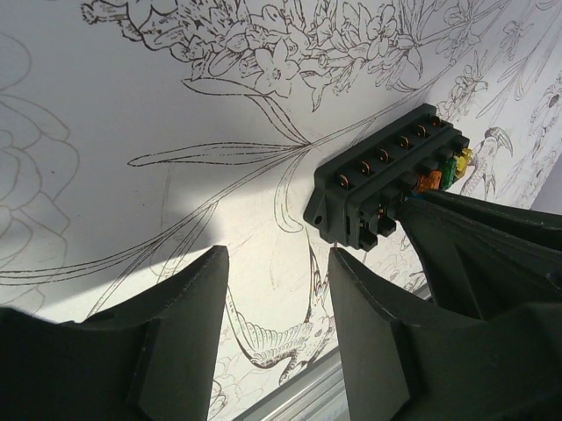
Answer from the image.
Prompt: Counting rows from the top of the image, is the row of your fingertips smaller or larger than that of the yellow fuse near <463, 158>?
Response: larger

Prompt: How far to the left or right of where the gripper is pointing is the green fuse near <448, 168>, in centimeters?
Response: right 10.1 centimeters

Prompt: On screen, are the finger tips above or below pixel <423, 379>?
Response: above

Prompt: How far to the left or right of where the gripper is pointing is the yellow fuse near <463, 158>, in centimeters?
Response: right 11.2 centimeters

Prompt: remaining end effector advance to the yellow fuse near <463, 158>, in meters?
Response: 0.069 meters

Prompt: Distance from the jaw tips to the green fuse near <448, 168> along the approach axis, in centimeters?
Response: 6.1 centimeters

